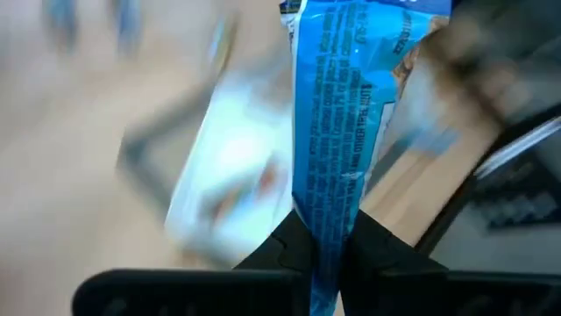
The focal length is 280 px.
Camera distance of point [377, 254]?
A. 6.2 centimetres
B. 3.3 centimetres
A.
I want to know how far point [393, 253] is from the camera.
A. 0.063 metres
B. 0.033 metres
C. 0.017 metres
A.
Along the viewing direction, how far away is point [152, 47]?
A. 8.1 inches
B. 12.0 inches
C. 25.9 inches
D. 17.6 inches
D.
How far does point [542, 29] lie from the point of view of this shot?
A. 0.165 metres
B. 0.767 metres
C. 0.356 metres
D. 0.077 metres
B.
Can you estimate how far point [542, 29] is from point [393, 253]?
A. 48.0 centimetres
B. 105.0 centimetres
B.
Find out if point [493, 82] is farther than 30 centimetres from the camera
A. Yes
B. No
A.
